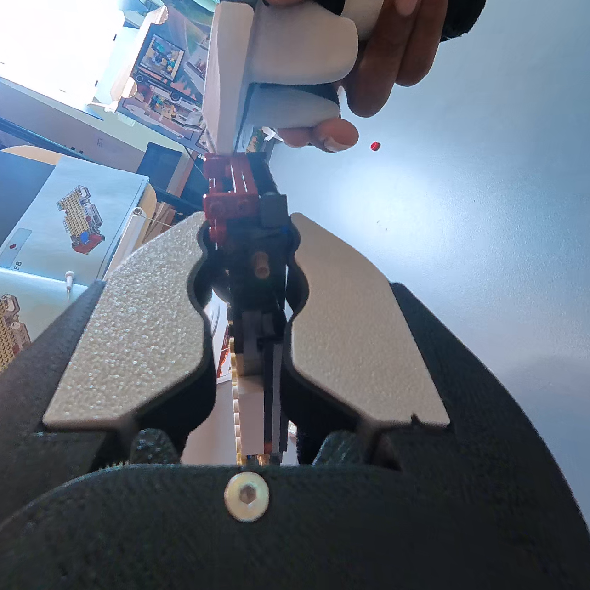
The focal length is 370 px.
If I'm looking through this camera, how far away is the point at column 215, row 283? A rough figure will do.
That's 12 cm.
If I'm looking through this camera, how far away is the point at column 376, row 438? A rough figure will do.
That's 7 cm.
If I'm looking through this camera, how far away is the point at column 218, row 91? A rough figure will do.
That's 13 cm.
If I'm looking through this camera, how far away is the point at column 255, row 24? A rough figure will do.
That's 13 cm.
